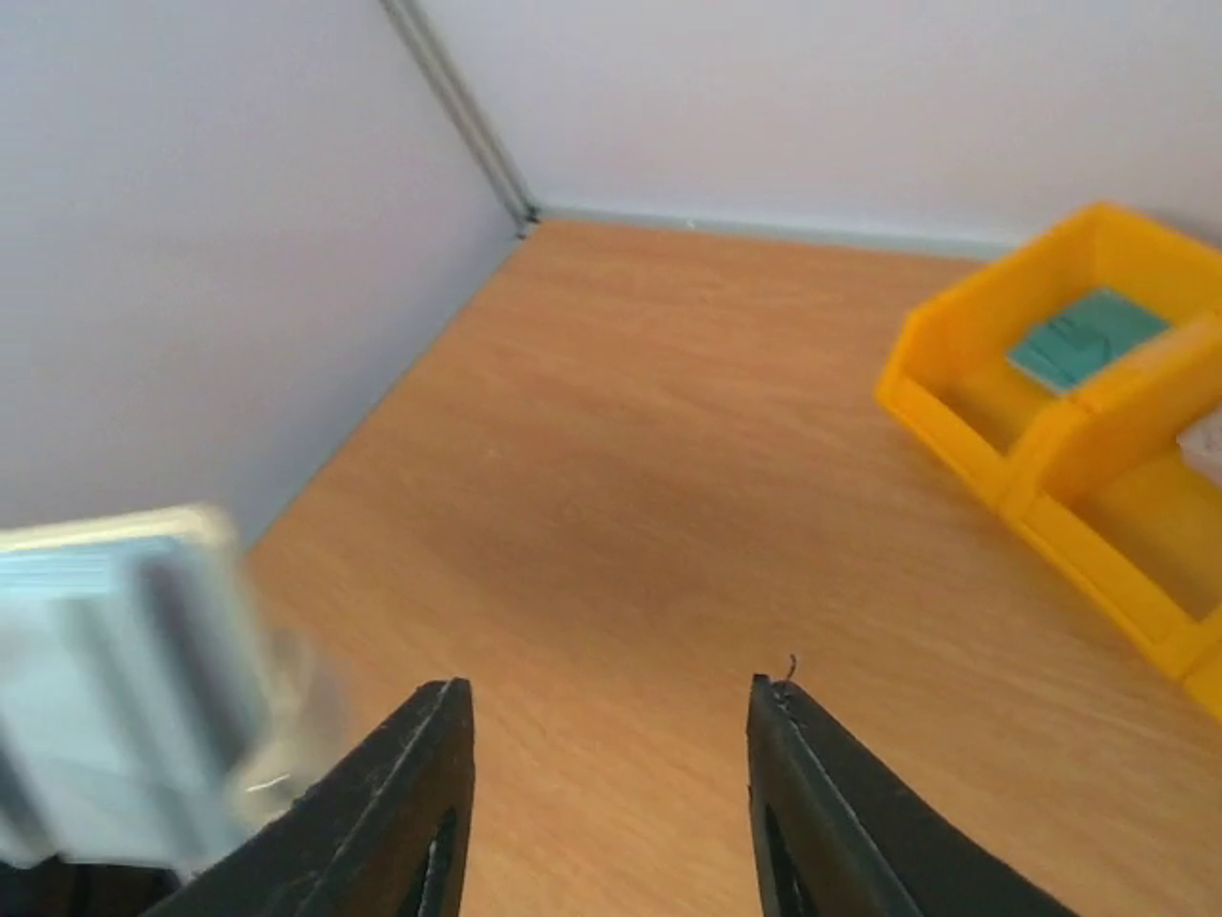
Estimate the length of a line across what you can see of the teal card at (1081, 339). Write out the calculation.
Physical size ≈ 8.1 cm
Edges: (1028, 373), (1137, 305)
Size in the image = √((1137 − 1028)² + (373 − 305)²) = 128 px
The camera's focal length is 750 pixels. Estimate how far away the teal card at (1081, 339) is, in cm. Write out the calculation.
Distance = focal length × physical size ÷ size in the image = 750 × 8.1 ÷ 128 = 47.5 cm
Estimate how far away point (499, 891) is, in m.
0.45
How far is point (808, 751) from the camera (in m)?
0.07
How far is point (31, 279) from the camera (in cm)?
63.0
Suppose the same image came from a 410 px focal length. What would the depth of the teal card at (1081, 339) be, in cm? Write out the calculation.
Distance = focal length × physical size ÷ size in the image = 410 × 8.1 ÷ 128 = 25.9 cm
